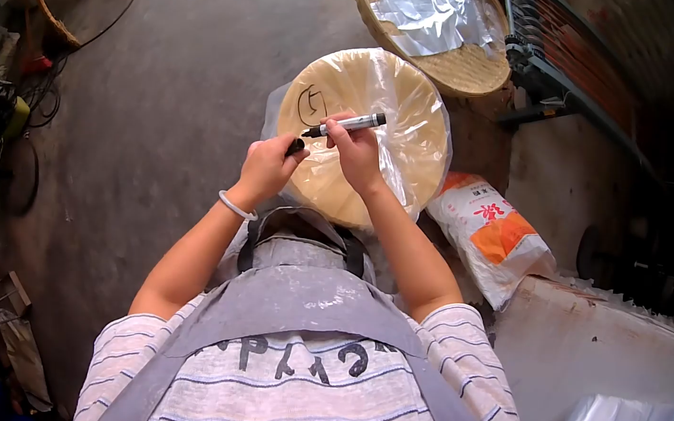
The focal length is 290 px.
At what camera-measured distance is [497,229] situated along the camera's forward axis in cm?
99.6

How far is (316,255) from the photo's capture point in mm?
462

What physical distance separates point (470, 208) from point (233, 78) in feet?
3.93

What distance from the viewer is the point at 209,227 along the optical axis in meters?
0.37

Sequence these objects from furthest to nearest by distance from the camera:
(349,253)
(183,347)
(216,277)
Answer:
1. (349,253)
2. (216,277)
3. (183,347)

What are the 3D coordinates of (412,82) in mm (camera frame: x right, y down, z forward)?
(167, -267, 565)

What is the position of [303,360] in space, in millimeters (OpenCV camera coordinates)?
(-22, 113, 199)

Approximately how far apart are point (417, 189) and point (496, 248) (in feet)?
2.06

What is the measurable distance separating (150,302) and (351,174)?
316 mm

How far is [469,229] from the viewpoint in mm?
1106

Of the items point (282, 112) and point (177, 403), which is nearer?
point (177, 403)

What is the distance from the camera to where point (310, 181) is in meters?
0.55

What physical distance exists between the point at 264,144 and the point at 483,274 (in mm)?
975

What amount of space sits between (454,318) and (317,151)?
387 mm

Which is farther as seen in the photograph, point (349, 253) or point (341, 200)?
point (341, 200)

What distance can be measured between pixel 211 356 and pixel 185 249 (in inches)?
7.74

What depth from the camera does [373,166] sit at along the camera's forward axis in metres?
0.39

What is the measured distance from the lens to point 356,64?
54.2cm

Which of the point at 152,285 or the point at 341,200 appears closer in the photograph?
the point at 152,285

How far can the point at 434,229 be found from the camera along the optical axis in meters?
1.54

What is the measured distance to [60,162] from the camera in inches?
40.86

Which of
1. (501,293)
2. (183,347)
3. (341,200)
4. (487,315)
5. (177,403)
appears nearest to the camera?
(177,403)

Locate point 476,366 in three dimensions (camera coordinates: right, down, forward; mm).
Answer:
(132, 140, 217)
